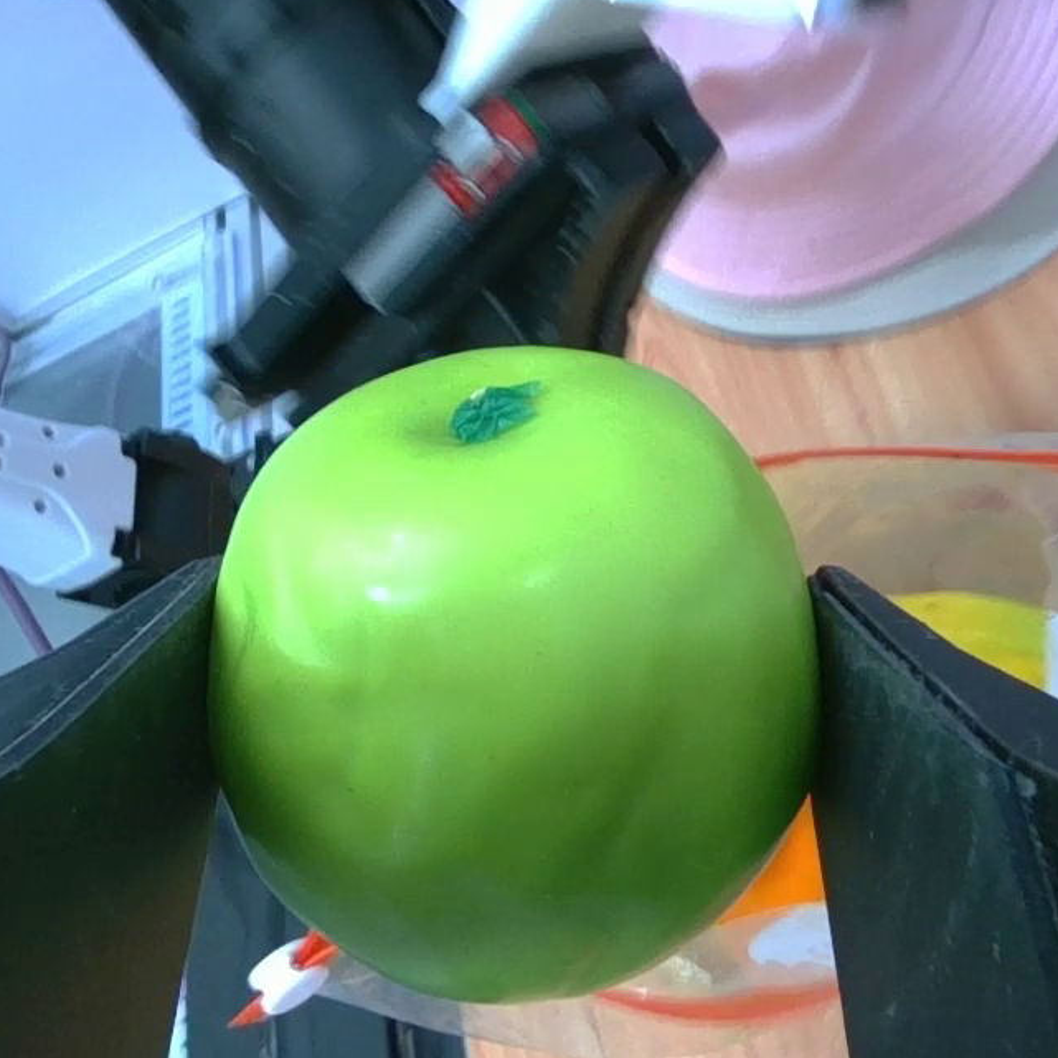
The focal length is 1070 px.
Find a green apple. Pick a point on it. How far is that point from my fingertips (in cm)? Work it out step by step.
Where the fingertips would meet: pixel (505, 588), depth ≈ 14.9 cm
Green apple: pixel (509, 667), depth ≈ 10.1 cm
Forward = object depth - fingertip depth = 10.1 - 14.9 = -4.8 cm
Right of the fingertips ≈ 0.1 cm
Down from the fingertips ≈ 0.2 cm
Straight-line distance = √(forward² + right² + down²) = √((-4.8)² + 0.1² + 0.2²) = 4.8 cm
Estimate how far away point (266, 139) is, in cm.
20.1
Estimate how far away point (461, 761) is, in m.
0.101
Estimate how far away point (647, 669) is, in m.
0.103
